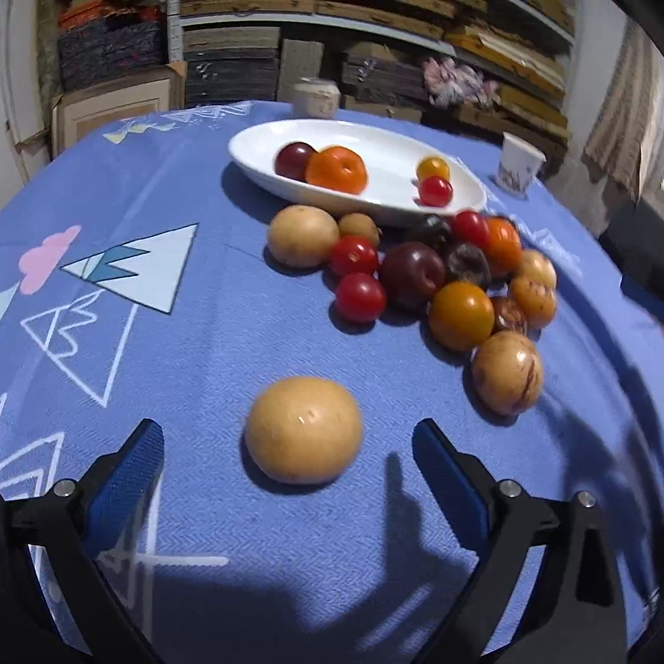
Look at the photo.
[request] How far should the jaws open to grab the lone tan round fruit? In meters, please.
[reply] roughly 0.044 m
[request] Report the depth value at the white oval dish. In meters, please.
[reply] roughly 0.274 m
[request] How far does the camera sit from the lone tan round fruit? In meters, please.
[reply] roughly 0.102 m
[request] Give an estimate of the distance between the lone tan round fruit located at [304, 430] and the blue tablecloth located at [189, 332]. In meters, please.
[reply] roughly 0.088 m
